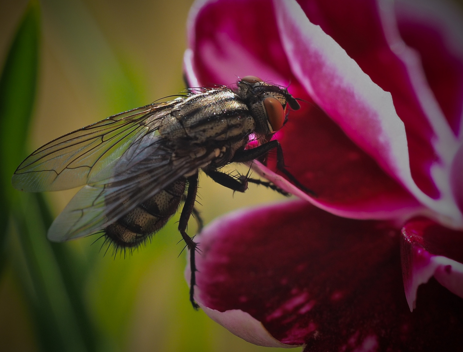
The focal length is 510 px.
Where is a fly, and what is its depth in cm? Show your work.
Location: (155, 161)
Edges: (19, 189), (297, 106)
Size in the image = sqrt((297 - 19)^2 + (189 - 106)^2) = 290 px
Actual size: about 1.2 cm
Depth = focal length * actual size / size in the image = 510 * 1.2 / 290 = 2.1 cm
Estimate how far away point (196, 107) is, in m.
0.02
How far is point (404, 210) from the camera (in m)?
0.02
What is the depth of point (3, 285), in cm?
2.5
